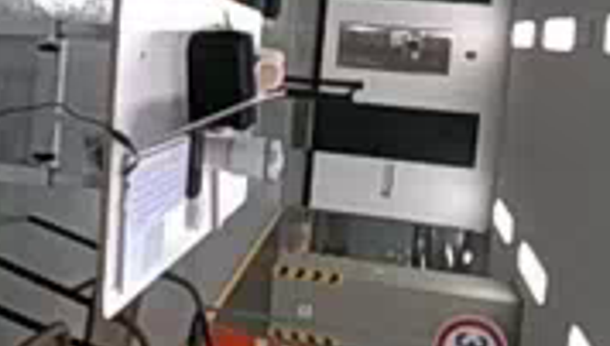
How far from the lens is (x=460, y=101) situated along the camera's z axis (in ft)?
32.848

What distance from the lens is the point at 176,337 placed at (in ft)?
16.069

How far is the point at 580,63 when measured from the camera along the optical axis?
21.976 feet

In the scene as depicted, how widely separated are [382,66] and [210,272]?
5.067 meters

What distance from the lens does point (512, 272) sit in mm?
8997

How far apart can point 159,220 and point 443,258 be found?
8997 mm

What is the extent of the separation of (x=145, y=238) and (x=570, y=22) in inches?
261.23

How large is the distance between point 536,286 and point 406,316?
4.678ft

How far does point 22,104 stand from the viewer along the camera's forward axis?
2248mm

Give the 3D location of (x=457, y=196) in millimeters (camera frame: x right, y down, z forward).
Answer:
(1963, 285, 10137)

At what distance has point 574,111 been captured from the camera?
6.853 metres

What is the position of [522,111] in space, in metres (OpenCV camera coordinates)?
(2.556, -0.761, 9.142)

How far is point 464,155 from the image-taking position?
10079 mm

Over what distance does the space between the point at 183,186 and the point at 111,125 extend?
1.378 feet

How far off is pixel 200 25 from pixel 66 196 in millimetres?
1324

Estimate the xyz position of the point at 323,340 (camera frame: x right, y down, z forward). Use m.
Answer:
(0.174, 1.830, 8.525)

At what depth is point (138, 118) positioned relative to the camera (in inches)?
49.74

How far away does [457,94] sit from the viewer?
10.015 meters
